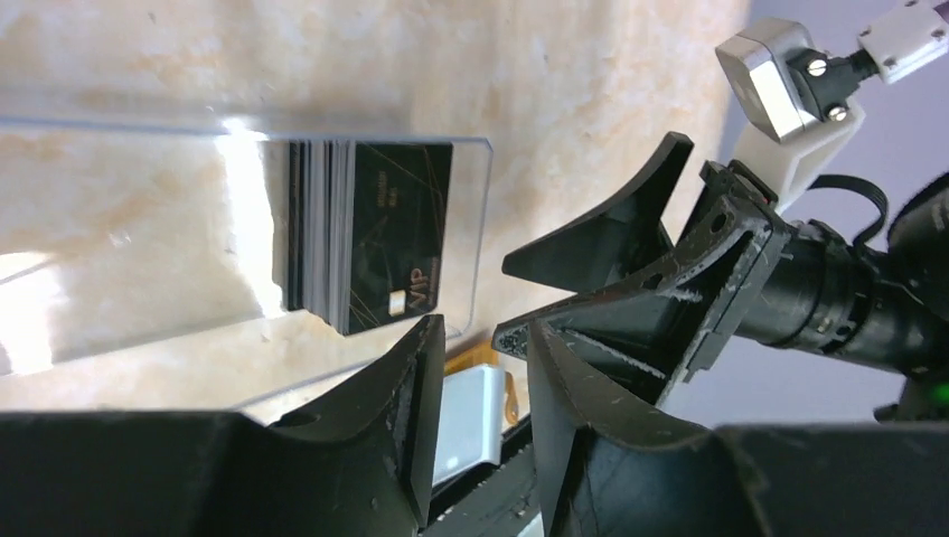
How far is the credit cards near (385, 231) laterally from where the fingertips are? left by 42 mm
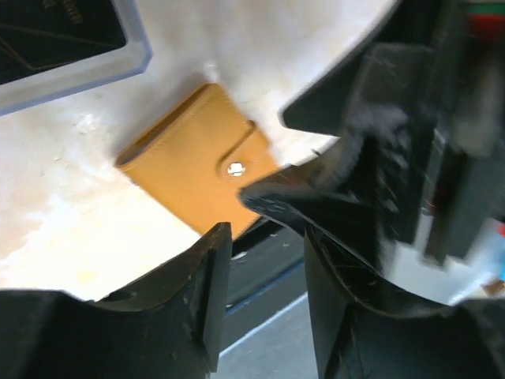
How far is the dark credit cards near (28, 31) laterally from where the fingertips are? left by 87 mm
